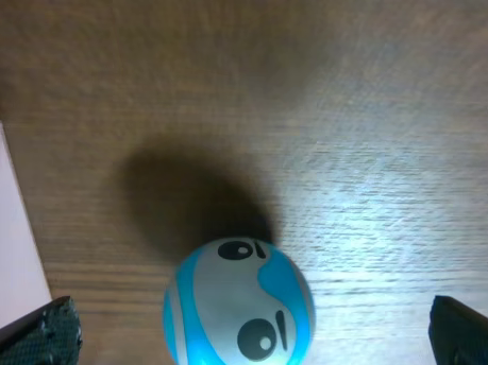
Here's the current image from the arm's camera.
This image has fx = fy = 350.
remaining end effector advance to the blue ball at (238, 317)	1.1cm
